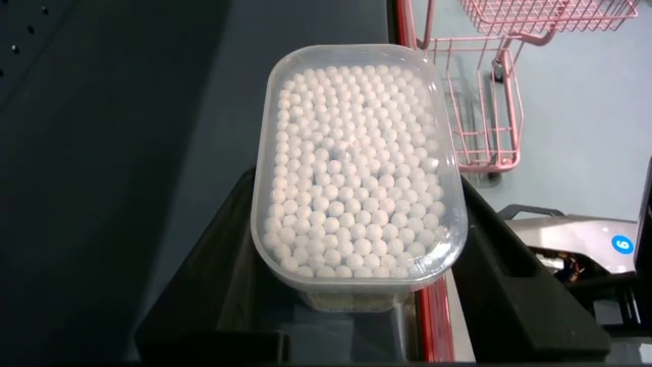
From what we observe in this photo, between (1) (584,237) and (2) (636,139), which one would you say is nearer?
(1) (584,237)

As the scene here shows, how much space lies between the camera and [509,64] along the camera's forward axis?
139.8cm

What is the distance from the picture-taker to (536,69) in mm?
1477

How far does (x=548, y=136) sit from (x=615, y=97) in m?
0.38

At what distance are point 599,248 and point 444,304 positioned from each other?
952mm

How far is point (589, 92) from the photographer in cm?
139.8

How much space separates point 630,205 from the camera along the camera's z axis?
3.741 ft

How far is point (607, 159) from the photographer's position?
1234mm

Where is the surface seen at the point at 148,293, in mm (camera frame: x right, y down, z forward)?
(-101, 59, 189)

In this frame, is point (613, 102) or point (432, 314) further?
point (613, 102)

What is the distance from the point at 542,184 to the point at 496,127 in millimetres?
270

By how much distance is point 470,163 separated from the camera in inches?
48.48

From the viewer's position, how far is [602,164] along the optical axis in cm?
122.3

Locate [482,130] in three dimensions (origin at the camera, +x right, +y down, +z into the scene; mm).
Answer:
(620, -231, 1330)

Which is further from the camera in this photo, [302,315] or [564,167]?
[564,167]

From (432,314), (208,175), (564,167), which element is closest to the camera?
(432,314)

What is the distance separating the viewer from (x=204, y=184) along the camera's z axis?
8.68 inches

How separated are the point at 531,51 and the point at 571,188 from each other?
718 mm

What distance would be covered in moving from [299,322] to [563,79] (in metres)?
1.73

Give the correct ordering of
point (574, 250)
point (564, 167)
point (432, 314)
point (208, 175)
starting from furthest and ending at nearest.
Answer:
point (564, 167), point (574, 250), point (208, 175), point (432, 314)

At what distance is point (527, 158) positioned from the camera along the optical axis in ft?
4.11

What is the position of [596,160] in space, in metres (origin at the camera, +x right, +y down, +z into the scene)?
(0.998, -0.106, 1.234)

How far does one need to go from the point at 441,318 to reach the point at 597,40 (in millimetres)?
1978
